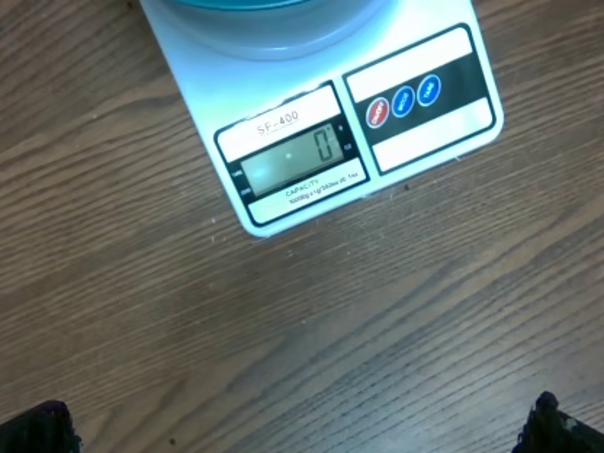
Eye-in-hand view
Before grasping the white scale at (x=339, y=87), what lateral and vertical alignment move is needed, in centimetres?
right: 1.7 cm and up: 4.6 cm

Compute the distance along the gripper's forward axis from the finger tips to the white scale at (x=339, y=87). Give it in centimetres.
around 18.5 cm

